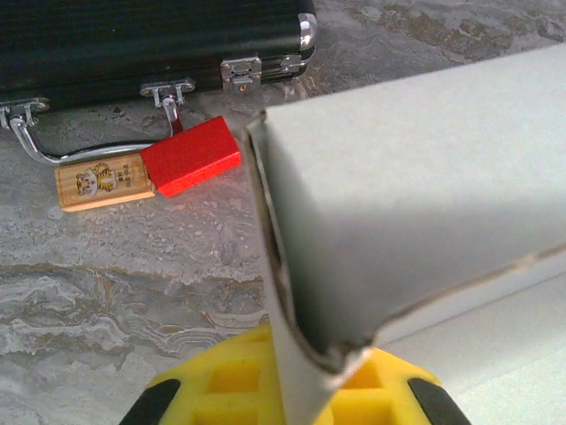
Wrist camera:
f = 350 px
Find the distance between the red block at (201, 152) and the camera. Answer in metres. approx. 0.229 metres
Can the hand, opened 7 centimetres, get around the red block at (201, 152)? yes
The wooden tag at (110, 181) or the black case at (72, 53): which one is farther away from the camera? the wooden tag
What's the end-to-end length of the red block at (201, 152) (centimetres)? approx. 6.0 centimetres
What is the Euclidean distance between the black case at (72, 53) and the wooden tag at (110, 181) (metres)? approx. 0.080 metres
